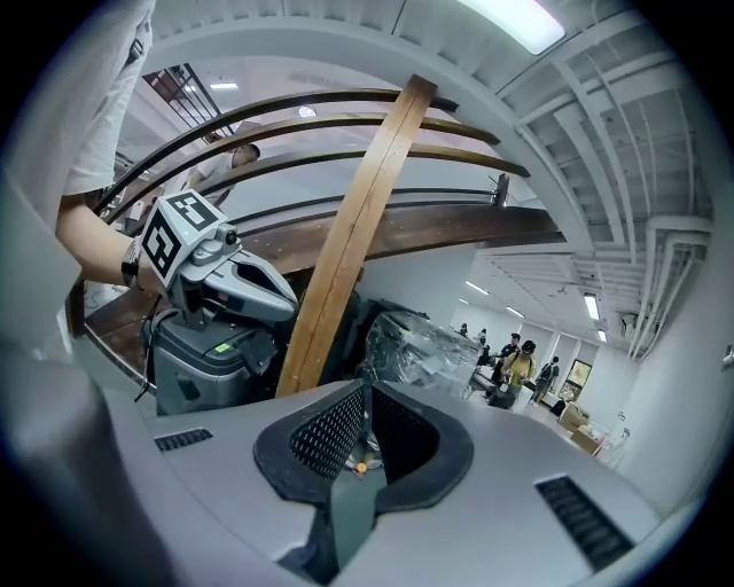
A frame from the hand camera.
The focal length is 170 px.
[request] Tell me the distance from the viewpoint to pixel <482, 217>. Measure in m.
[reply] ~0.87 metres
[request] Tell me the distance from the viewpoint to pixel <509, 329>. Measure in m.
[reply] ~4.68 metres
[request] need distance pixel <460, 184> to pixel <232, 378>
Measure in m.
[reply] ~3.21 metres
[request] How much deeper does pixel <445, 283> sit in the image than pixel <306, 167> in m?
[reply] ~0.55 metres
